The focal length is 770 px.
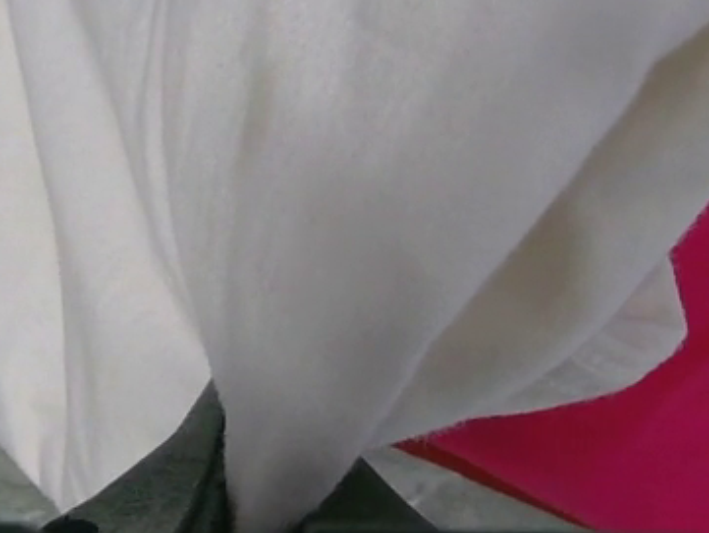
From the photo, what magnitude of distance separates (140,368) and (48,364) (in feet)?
0.218

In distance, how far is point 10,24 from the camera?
9.40 inches

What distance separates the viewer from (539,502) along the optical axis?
1.174ft

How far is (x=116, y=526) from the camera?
0.073 m

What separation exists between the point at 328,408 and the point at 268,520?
0.021 metres

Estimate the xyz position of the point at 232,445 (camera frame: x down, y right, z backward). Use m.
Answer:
(0.023, -0.016, -0.099)

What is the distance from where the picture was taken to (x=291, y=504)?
8.2 cm

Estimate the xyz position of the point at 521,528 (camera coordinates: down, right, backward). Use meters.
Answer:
(0.136, 0.087, -0.406)

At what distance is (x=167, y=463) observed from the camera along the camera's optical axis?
0.094 m

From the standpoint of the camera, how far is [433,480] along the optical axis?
0.385 m

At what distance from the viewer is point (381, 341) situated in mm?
100

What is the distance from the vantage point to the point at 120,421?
0.194 m

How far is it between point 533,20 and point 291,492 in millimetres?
62

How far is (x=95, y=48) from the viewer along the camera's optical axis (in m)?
0.196

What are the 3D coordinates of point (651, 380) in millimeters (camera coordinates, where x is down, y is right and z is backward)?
(49, 126, -338)

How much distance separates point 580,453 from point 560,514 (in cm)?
4.7
